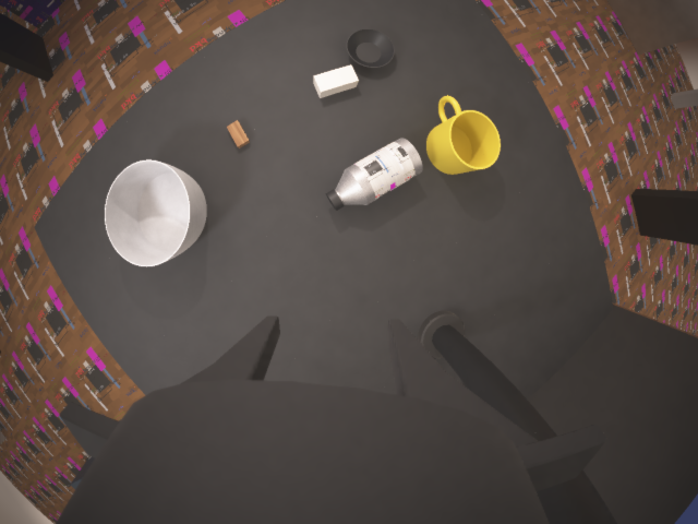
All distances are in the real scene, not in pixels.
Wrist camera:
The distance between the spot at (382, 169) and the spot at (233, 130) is 0.237 m.
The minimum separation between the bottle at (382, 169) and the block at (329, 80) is 0.114 m.
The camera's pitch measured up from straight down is 13°.
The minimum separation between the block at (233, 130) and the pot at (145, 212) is 0.085 m.
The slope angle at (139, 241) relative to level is 83°.
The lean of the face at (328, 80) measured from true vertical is 90°.
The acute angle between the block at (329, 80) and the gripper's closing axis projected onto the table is 23°.
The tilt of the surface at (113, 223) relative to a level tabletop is 89°.
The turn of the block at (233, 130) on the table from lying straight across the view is 61°.
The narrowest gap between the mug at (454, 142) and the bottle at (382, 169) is 0.040 m.
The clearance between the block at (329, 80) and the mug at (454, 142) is 0.133 m.
